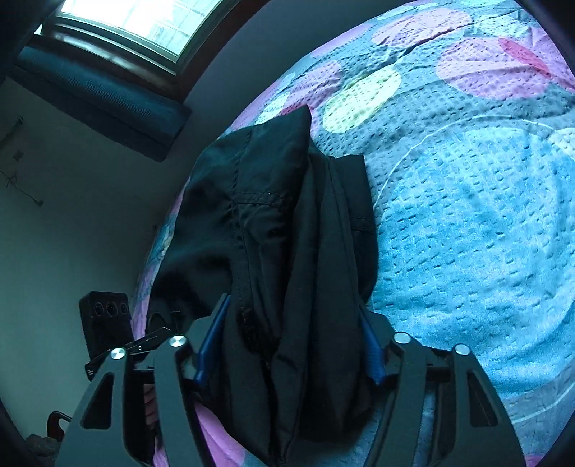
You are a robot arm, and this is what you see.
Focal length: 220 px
Measured from the camera, the closer of pixel [366, 271] and pixel [168, 377] is pixel [168, 377].
Measured from the camera, the closer of pixel [105, 202] and pixel [390, 239] is pixel [390, 239].
Measured from the camera, the closer of pixel [127, 129] and pixel [358, 99] is pixel [358, 99].
Measured from the camera, pixel [318, 310] is 10.1 centimeters away.
